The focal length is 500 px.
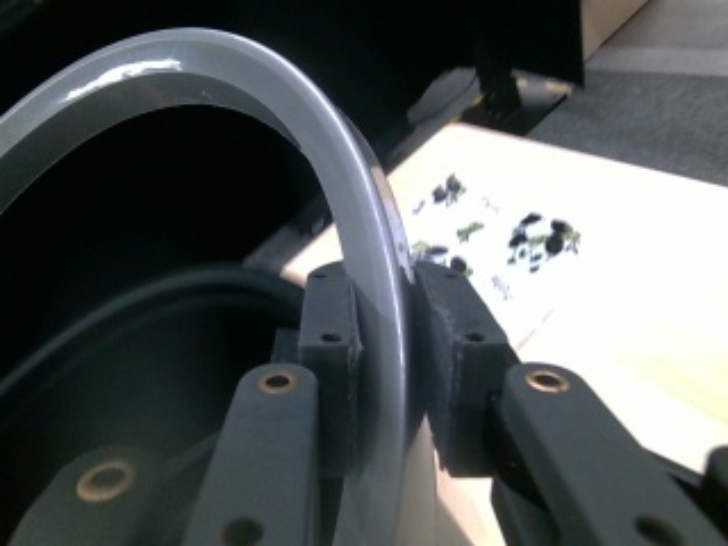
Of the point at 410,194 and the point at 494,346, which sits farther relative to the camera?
the point at 410,194

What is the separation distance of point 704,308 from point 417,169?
0.387 metres

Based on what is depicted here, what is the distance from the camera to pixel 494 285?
0.494 meters

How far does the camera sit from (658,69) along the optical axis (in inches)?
64.40

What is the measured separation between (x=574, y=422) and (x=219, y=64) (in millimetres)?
148

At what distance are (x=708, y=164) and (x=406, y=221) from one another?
43.26 inches

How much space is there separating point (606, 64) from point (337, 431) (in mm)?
2045

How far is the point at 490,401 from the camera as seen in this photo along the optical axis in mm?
78

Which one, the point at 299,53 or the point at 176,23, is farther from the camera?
the point at 299,53

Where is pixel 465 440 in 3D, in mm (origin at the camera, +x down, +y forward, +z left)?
(27, 80, -16)

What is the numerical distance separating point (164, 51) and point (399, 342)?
0.459 feet

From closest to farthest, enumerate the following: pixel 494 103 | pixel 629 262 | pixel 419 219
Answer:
pixel 629 262 → pixel 419 219 → pixel 494 103

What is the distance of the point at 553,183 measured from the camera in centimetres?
55.2

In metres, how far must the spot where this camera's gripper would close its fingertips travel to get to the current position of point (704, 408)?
0.338

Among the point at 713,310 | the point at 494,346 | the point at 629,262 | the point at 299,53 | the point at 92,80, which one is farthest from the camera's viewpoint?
the point at 299,53

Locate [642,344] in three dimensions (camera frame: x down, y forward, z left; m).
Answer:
(0.056, 0.393, -0.216)

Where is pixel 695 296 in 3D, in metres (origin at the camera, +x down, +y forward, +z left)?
(0.019, 0.401, -0.260)

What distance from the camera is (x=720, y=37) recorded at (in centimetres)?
160.7

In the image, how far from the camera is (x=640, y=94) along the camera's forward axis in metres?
1.597

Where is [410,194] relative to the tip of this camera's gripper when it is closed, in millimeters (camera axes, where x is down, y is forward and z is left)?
(-109, 541, -58)

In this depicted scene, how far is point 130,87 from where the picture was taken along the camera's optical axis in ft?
0.576

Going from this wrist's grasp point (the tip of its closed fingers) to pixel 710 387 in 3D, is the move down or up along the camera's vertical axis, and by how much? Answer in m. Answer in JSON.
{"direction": "down", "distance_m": 0.073}

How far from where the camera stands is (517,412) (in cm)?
6.8

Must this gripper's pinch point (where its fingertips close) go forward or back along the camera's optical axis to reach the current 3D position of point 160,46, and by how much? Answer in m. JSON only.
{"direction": "forward", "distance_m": 0.055}

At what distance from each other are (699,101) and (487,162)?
4.015 ft

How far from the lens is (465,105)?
1.966 meters

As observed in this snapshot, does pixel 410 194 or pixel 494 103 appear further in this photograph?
pixel 494 103
